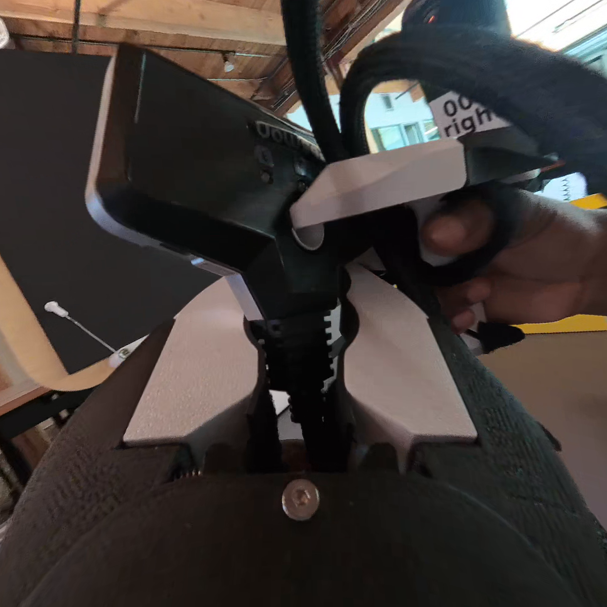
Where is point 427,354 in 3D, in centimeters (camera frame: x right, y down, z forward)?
(3.2, 1.3, 8.2)

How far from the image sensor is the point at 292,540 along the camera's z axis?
0.047m

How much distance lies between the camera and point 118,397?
0.072 meters

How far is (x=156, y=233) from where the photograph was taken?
6.6 cm

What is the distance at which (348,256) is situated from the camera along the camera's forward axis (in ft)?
0.353

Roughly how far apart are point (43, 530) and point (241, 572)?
0.034 m

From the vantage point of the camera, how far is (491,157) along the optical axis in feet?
0.306

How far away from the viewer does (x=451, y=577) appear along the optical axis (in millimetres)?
44

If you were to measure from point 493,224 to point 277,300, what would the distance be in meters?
0.081

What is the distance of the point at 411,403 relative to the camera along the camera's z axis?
0.229 ft

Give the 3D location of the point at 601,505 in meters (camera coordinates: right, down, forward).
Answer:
(0.170, 0.114, 0.185)

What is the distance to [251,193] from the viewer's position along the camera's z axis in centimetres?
7.6

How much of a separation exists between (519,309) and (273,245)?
0.466ft

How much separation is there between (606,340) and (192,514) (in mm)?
401

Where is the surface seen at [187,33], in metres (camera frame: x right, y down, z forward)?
(-1.164, -2.730, 2.964)

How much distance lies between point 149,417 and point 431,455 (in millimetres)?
58

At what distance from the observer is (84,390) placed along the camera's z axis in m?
1.411
